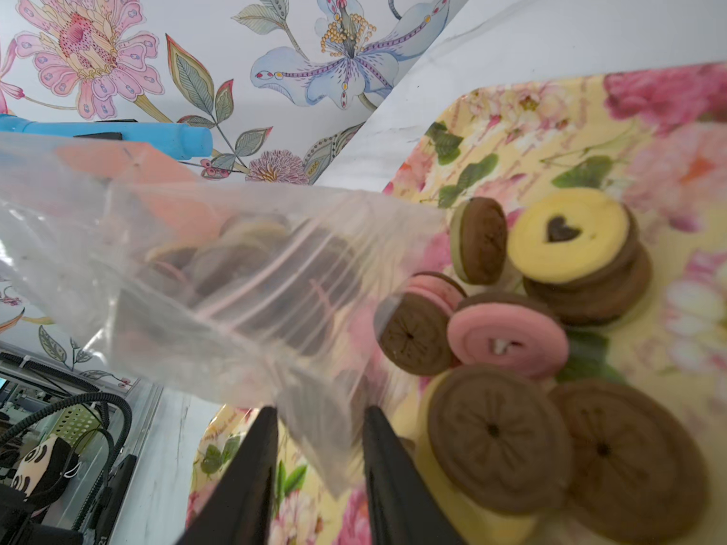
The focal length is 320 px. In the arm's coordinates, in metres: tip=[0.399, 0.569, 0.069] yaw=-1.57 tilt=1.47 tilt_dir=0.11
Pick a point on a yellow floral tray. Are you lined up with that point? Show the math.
Yellow floral tray: at (676, 138)
Where the gripper would land if lowered vertically: (408, 473)
Gap right in the picture ≈ 0.121 m
Gap up in the picture ≈ 0.050 m
Picture right, in the arm's axes = (cos(yaw), sin(yaw)) = (cos(-1.57), sin(-1.57)) = (0.001, -1.000)
Picture up, in the arm's axes = (-sin(yaw), cos(yaw)) = (1.000, 0.001)
Move = gap right · picture right + gap up · picture up = 0.121 · (0.001, -1.000) + 0.050 · (1.000, 0.001) = (0.050, -0.121) m
Target = tip + move = (0.399, 0.569) + (0.050, -0.121) = (0.449, 0.448) m
Distance to move = √(0.050² + (-0.121)²) = 0.131 m
Lined up (within 0.02 m)? 0.131 ≥ 0.02, so no
